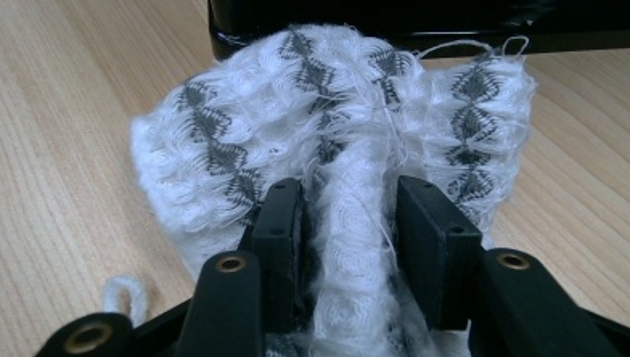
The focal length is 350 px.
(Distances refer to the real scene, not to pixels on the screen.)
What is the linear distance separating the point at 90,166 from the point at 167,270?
0.05m

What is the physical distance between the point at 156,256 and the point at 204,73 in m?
0.06

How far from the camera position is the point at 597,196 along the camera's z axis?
5.19 inches

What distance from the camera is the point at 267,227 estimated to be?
0.07 m

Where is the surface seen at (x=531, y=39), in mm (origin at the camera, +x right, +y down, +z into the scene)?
(101, -65, 160)

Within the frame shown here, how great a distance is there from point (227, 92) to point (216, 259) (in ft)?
0.17

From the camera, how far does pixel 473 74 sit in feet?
0.33

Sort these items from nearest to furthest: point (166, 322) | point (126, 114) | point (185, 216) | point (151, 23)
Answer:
point (166, 322)
point (185, 216)
point (126, 114)
point (151, 23)

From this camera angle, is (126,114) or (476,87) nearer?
(476,87)

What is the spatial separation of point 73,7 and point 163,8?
1.45 inches

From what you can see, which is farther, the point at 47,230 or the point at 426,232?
the point at 47,230

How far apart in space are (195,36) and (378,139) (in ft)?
0.33

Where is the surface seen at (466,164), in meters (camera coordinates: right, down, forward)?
(0.044, -0.004, 0.100)

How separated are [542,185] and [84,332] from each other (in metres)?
0.15

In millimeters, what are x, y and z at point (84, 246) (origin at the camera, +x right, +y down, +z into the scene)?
(-70, 21, 107)

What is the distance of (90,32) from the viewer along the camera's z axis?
14.5cm

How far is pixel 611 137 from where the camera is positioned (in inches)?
5.68

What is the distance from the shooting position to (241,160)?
9.5 centimetres

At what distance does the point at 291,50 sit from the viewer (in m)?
0.10

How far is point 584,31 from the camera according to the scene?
161mm

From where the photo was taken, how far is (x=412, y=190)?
0.09m

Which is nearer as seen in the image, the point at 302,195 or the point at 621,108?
the point at 302,195

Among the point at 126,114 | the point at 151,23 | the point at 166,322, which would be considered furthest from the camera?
the point at 151,23
